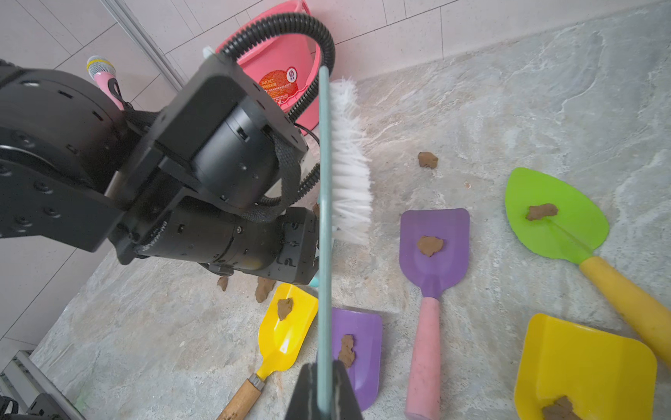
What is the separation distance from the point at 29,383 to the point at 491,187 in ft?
2.68

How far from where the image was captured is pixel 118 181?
133 millimetres

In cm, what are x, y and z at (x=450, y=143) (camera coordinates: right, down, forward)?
(16.5, -8.8, 39.3)

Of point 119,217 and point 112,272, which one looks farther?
point 112,272

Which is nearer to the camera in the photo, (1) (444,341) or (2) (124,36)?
(1) (444,341)

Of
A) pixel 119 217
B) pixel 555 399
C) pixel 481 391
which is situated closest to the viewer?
pixel 119 217

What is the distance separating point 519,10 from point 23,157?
65.4 centimetres

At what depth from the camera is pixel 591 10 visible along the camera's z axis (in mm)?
461

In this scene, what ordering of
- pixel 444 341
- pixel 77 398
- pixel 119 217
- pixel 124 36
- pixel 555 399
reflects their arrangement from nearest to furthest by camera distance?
pixel 119 217
pixel 555 399
pixel 444 341
pixel 77 398
pixel 124 36

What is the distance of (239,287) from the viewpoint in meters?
0.38

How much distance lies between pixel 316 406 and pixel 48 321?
823 mm

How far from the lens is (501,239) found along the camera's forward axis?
0.29 meters

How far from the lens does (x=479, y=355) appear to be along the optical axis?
232 mm

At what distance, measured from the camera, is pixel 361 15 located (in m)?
0.54

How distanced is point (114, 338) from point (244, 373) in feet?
0.98

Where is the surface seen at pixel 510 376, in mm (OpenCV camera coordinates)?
(144, 129, 217)

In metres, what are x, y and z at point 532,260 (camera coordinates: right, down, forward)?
(0.193, 0.047, 0.265)

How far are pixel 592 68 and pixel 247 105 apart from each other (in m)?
0.48

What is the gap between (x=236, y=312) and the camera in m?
0.35

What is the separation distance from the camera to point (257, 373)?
11.02 inches

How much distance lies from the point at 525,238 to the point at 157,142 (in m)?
0.32

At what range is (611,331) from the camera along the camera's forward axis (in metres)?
0.21
